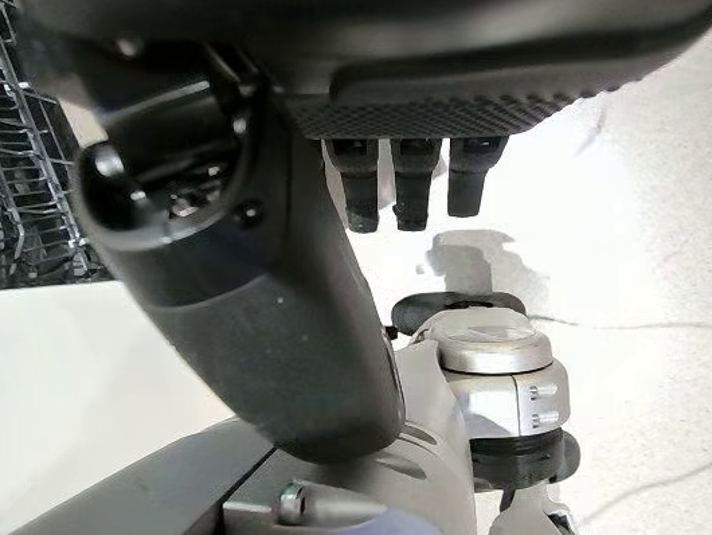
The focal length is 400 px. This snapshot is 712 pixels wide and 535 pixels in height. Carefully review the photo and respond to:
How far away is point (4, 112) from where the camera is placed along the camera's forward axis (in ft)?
1.80

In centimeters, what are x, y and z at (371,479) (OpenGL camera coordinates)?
(0.4, -5.5, -10.1)

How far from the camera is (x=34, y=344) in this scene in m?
0.39

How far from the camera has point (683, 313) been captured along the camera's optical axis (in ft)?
1.72

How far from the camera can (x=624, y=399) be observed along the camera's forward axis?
54.7 centimetres

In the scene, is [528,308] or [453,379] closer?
[453,379]

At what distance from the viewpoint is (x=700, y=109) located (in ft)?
1.67

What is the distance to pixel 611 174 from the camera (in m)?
0.54

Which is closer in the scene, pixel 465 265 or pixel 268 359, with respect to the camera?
pixel 268 359

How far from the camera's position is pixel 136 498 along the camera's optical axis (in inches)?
3.49

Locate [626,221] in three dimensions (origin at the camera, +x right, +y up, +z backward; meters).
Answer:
(0.364, 0.062, -0.537)

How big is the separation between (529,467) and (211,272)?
0.949ft

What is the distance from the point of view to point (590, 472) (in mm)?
563

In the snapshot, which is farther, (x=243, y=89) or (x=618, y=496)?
(x=618, y=496)

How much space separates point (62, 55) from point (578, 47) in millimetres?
56

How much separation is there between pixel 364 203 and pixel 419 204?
25 mm

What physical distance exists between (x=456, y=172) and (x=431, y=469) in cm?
11.5
